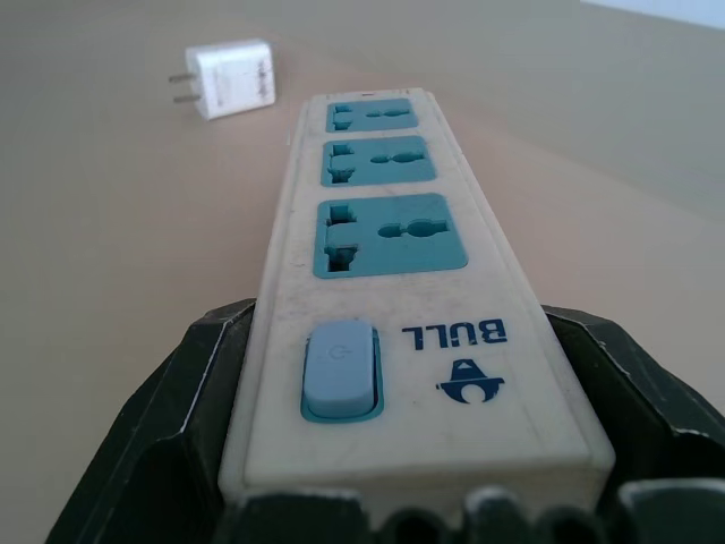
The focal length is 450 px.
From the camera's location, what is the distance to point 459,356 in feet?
0.240

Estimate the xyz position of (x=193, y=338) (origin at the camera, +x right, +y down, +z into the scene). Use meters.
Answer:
(-0.027, 0.011, 0.074)

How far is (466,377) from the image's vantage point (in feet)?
0.230

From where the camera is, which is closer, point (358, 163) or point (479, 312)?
point (479, 312)

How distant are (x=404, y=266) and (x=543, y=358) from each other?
0.106 feet

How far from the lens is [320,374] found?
0.068 metres

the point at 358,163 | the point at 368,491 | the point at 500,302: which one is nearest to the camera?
the point at 368,491

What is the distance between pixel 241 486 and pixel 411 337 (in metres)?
0.035

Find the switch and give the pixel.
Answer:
(341, 368)

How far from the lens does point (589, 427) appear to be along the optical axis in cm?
6.4

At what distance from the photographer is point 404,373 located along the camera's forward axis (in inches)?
2.82

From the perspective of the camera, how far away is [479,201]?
0.373 ft

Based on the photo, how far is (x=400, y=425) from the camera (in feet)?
0.214

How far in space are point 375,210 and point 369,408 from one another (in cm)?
5.6

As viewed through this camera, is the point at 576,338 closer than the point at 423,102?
Yes

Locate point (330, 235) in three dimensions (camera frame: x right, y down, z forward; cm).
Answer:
(-0.6, -0.8, 10.3)

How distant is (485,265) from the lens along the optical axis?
0.091 meters

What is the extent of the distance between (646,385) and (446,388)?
0.091 ft
